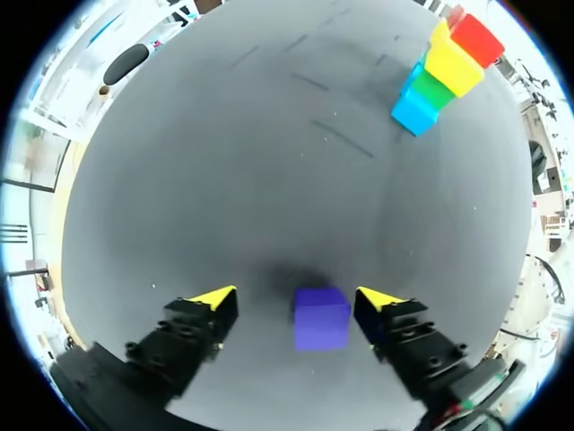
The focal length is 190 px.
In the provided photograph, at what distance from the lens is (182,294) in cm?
11.9

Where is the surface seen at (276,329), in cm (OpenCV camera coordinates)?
(-1.3, 7.8, 11.8)

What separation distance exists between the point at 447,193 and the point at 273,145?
0.491 ft

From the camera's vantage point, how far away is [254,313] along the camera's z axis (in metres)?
0.12

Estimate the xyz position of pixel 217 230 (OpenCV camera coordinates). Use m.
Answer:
(-0.053, 0.007, 0.122)

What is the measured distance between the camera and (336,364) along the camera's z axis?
11.6cm

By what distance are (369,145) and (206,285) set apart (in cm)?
15.8

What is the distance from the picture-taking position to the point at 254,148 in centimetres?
12.5

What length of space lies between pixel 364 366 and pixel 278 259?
120 millimetres

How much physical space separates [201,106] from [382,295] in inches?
7.55

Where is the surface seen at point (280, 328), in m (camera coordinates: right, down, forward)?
(-0.011, 0.077, 0.118)

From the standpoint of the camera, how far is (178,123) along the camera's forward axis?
0.13m

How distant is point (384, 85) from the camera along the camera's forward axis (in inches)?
5.10

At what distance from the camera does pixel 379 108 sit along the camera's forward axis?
0.13 m

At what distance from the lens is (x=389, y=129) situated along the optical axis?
0.416 feet

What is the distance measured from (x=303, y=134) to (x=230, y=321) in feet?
0.43

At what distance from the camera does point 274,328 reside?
4.65 inches

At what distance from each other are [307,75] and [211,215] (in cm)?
14.0
